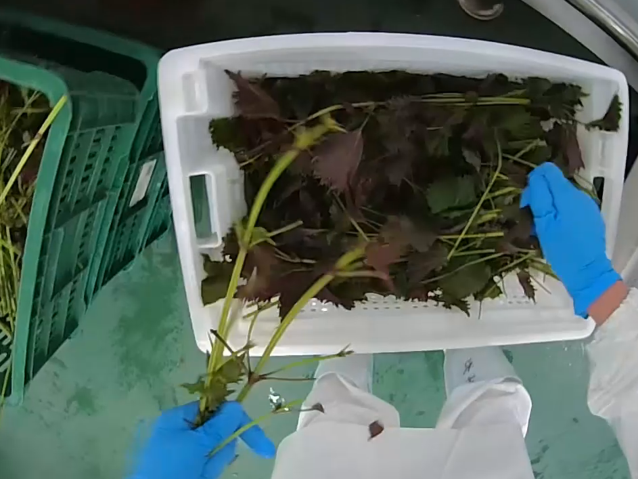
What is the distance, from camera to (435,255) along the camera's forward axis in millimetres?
587

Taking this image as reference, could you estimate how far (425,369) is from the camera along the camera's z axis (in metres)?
1.01

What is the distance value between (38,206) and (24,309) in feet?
0.38

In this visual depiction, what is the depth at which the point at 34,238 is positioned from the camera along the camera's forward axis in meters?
0.32

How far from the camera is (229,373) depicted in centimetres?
30.7

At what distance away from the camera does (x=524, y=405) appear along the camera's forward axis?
0.64 metres

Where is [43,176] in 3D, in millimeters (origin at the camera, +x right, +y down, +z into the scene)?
(-240, -64, 307)

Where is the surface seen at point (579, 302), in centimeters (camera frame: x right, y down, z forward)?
(24.2, 5.0, 32.8)

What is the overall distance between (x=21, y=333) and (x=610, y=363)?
0.58 meters

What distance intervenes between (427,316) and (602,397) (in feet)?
0.97

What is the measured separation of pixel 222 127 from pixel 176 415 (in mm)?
413

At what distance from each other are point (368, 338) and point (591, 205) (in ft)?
1.09

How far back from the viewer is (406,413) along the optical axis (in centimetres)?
105.8

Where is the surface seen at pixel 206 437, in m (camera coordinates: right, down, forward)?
(-0.086, 0.151, 0.286)

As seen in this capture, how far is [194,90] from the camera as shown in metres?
0.44

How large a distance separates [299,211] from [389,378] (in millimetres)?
612

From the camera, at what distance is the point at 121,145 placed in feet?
1.52

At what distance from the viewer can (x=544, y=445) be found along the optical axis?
1122mm
